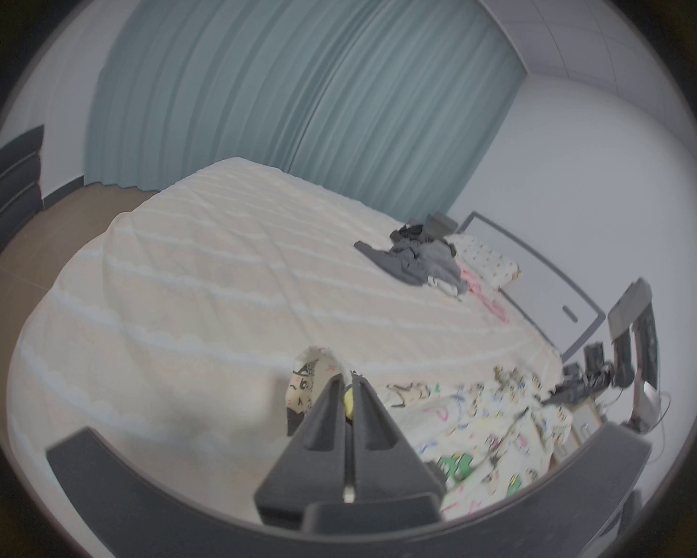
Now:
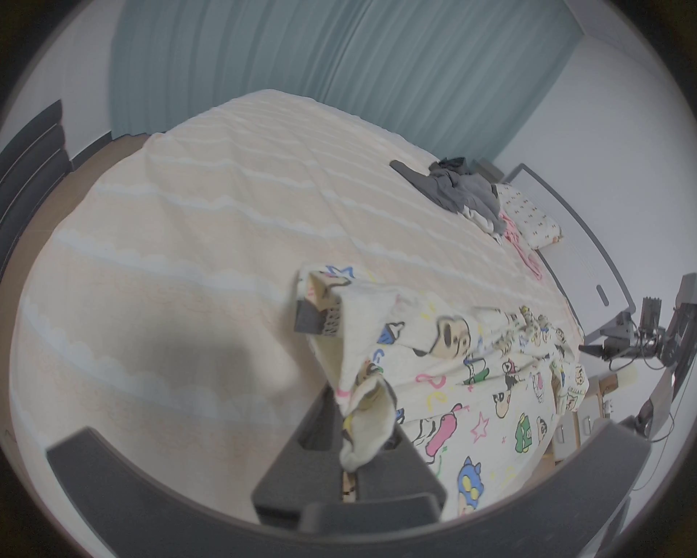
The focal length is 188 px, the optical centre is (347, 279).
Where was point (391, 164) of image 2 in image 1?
[355, 245]
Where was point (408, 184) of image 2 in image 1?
[372, 265]
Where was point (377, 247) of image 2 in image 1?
[351, 364]
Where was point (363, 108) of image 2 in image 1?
[325, 176]
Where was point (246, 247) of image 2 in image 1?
[224, 396]
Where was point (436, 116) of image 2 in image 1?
[392, 179]
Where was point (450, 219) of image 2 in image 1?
[416, 296]
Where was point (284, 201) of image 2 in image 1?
[254, 327]
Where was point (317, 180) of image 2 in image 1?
[285, 288]
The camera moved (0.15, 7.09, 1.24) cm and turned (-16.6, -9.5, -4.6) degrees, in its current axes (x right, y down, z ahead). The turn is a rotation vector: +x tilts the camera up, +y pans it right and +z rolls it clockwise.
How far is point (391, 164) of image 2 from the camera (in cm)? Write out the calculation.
In image 1: (355, 245)
Lens distortion: too large to triangulate
Estimated depth ≈ 42.5 cm
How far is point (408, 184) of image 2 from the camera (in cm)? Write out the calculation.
In image 1: (372, 265)
Lens distortion: too large to triangulate
Estimated depth ≈ 39.6 cm
